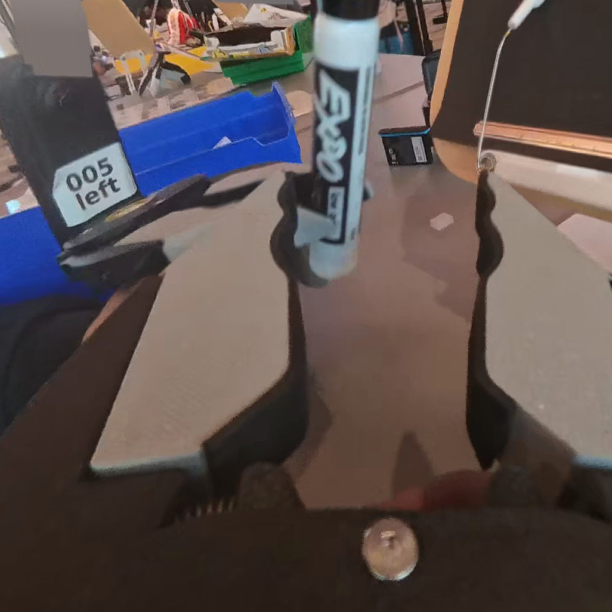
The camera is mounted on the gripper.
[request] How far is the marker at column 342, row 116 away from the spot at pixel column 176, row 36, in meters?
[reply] 4.196 metres
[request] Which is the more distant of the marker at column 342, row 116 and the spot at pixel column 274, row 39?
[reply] the spot at pixel column 274, row 39
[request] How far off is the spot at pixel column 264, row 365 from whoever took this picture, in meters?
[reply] 0.079 metres
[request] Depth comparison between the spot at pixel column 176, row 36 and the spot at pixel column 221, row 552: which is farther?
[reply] the spot at pixel column 176, row 36
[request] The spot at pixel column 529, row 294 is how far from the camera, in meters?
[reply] 0.083 metres
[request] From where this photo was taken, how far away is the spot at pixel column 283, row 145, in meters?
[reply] 0.367 metres
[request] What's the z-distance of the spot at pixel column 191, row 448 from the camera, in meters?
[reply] 0.070 metres
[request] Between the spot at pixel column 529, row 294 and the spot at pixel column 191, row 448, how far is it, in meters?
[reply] 0.060 metres
